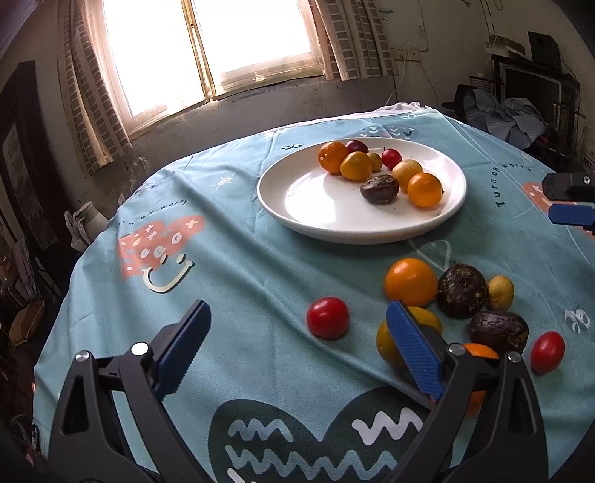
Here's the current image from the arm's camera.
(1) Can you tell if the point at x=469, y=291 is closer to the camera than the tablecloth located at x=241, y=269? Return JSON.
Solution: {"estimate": true}
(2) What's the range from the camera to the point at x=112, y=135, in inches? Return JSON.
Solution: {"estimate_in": 29.4}
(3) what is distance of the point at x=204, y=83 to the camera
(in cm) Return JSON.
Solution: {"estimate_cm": 79.2}
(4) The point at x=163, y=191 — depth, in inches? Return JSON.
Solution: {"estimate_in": 17.6}
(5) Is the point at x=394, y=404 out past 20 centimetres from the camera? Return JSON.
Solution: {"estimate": false}
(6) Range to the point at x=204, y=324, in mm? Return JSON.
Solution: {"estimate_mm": 100}
